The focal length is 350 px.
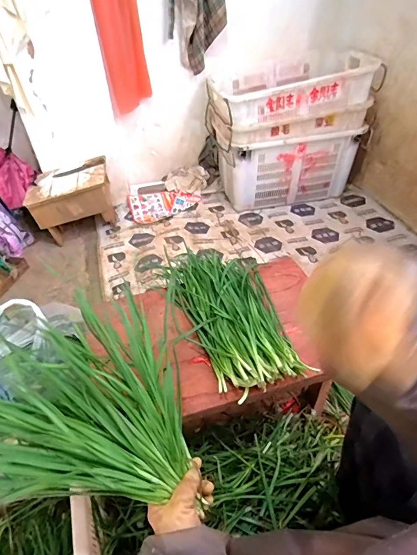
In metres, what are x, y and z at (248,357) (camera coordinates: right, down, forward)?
(0.080, 0.164, 0.701)

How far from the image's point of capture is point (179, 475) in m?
0.450

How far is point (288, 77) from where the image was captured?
69.59 inches

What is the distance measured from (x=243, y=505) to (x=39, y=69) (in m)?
1.572

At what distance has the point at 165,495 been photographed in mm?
428

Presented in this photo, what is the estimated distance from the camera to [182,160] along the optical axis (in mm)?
1924

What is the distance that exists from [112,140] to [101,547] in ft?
5.210

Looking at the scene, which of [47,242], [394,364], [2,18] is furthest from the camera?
[47,242]

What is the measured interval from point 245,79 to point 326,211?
27.86 inches

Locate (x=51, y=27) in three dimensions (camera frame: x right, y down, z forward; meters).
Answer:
(-0.564, -0.885, 1.299)

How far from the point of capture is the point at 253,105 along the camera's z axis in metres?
1.409

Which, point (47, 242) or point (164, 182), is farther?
point (164, 182)

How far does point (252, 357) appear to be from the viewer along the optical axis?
700 mm

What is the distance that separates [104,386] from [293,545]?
331 mm

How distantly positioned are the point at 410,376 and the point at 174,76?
5.591ft

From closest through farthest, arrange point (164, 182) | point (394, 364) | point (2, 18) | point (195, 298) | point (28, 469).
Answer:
point (394, 364) < point (28, 469) < point (195, 298) < point (2, 18) < point (164, 182)

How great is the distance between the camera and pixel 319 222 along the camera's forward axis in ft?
5.356

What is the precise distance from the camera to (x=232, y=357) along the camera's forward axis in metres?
0.699

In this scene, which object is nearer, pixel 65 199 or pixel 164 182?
pixel 65 199

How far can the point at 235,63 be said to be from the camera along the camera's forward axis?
1.679 m

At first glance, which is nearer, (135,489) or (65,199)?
(135,489)

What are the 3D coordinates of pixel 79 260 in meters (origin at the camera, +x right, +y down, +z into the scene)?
(-0.579, -0.070, 1.543)

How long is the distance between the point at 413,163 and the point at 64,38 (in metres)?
1.393
